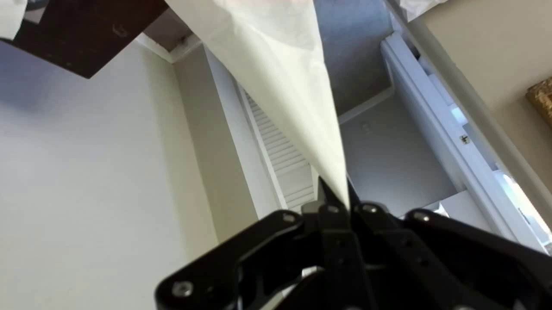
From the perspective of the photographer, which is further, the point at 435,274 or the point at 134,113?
the point at 134,113

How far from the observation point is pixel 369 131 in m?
3.150

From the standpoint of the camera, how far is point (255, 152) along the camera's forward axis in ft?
5.142

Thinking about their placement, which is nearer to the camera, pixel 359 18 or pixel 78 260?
pixel 78 260

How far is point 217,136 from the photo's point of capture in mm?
1466

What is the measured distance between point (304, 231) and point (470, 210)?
247.7 centimetres

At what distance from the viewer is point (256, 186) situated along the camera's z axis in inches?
55.89

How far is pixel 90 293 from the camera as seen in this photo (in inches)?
31.01

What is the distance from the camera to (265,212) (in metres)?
1.396

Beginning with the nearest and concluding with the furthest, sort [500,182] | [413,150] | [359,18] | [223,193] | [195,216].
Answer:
[195,216], [223,193], [500,182], [359,18], [413,150]

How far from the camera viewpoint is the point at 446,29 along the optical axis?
1193 millimetres

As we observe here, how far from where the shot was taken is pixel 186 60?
1676 mm

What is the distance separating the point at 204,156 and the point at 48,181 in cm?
69.1

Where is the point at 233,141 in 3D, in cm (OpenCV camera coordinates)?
(-20.1, -7.4, 142.1)

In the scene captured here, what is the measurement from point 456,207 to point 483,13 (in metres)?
1.493

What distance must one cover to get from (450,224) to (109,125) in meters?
1.200

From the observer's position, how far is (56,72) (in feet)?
3.306

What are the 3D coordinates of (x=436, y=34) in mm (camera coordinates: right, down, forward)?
(601, -471, 1205)

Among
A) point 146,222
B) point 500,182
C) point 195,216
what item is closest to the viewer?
point 146,222

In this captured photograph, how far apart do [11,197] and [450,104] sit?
7.082 ft

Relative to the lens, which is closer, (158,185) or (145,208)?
(145,208)

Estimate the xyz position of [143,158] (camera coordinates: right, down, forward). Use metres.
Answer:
(-0.506, 0.003, 1.190)

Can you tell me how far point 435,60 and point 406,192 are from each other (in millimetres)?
1791
